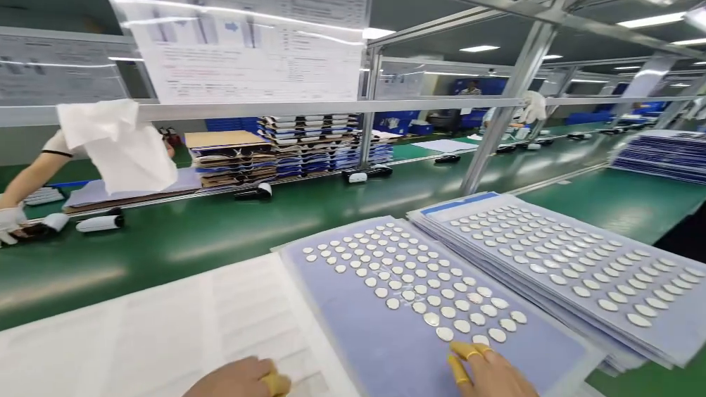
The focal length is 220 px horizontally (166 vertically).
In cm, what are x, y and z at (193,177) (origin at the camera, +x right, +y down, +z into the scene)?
(-75.9, -13.2, 94.4)

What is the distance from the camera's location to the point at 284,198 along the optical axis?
125.8cm

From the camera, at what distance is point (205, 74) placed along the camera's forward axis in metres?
0.244

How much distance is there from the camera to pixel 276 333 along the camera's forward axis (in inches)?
14.50

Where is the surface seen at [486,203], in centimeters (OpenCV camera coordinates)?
(47.3, 1.7, 88.9)

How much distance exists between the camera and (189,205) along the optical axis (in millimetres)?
923

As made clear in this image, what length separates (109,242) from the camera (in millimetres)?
700

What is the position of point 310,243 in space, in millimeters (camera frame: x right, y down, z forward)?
(-123, 169, 632)

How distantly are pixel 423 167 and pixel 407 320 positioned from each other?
1613 millimetres

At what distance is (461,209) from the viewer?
0.813 meters

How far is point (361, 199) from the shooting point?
166.9 cm

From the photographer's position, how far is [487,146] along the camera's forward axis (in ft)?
2.611

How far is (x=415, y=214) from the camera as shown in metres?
0.791

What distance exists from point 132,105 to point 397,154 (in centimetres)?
188.0

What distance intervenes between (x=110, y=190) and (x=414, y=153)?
202.8cm

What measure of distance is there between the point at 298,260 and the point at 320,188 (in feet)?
2.845
